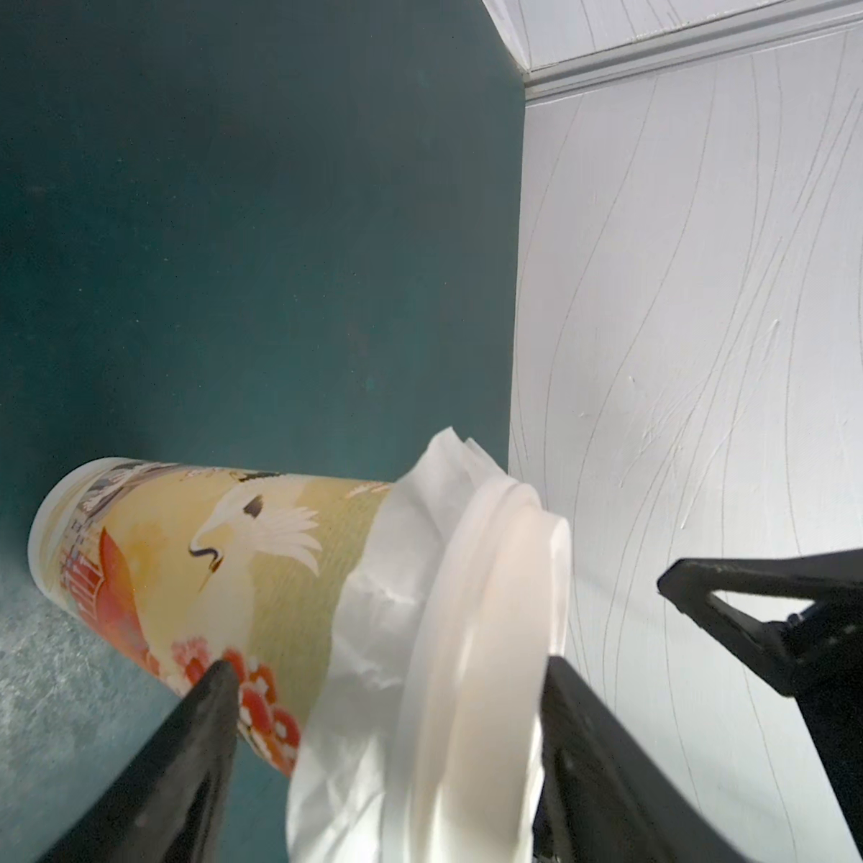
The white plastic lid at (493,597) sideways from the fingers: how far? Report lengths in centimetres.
2.0 cm right.

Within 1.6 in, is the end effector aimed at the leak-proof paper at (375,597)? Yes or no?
Yes.

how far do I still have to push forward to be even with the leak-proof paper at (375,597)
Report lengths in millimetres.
5 mm.

